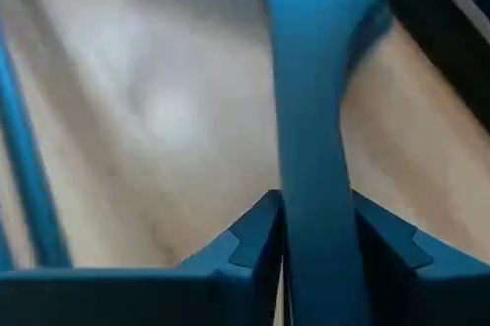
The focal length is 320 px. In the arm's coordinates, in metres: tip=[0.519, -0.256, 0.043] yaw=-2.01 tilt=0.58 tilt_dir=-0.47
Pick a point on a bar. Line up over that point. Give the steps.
Bar: pixel (308, 149)
Where the gripper would land: (315, 202)
Gap right in the picture ~ -0.005 m
Gap up in the picture ~ 0.013 m
Picture right, in the arm's axes = (cos(yaw), sin(yaw)) = (cos(-2.01), sin(-2.01)) = (-0.425, -0.905)
Picture up, in the arm's axes = (-sin(yaw), cos(yaw)) = (0.905, -0.425)
Move = gap right * picture right + gap up * picture up = -0.005 * (-0.425, -0.905) + 0.013 * (0.905, -0.425) = (0.014, -0.001) m
Goal = tip + move = (0.519, -0.256) + (0.014, -0.001) = (0.533, -0.257) m
Distance to move = sqrt(0.014**2 + (-0.001)**2) = 0.014 m
Lined up before moving (within 0.02 m)? 0.014 < 0.02, so yes
